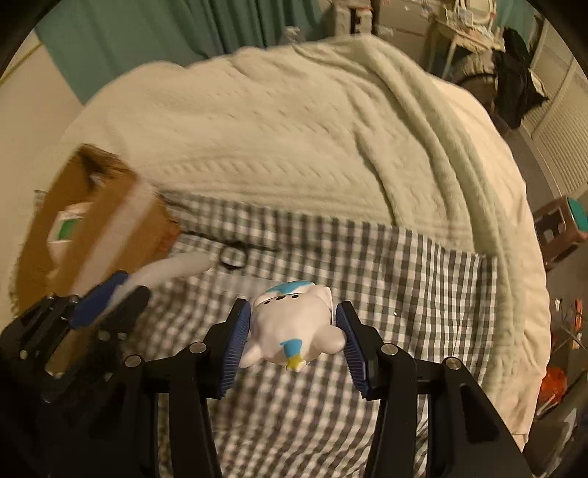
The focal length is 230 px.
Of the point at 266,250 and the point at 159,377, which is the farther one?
the point at 266,250

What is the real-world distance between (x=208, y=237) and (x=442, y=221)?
0.342m

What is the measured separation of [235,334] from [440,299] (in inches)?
11.38

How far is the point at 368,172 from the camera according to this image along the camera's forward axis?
304 millimetres

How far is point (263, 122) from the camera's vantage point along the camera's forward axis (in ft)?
1.080

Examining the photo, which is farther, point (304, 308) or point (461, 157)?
point (461, 157)

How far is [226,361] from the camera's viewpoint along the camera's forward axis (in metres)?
0.073

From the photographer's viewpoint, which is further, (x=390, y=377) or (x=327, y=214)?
(x=327, y=214)

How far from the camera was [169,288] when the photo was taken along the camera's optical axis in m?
0.250

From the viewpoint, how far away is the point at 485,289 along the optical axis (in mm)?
250

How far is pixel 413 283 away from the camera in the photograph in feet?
0.854

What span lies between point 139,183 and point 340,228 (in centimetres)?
23.8

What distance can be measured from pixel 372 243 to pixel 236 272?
6.81 inches

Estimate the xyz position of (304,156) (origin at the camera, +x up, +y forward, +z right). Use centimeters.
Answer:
(13.3, 30.7, 1.5)

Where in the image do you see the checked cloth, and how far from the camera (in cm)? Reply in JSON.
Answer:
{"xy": [422, 279], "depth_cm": 26.1}

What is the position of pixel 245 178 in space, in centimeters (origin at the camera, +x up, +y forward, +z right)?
(9.7, 29.6, -6.7)

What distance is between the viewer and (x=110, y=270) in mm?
192

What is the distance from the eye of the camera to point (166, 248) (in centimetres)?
26.8

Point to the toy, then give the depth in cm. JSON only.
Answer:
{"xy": [294, 327], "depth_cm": 9.7}
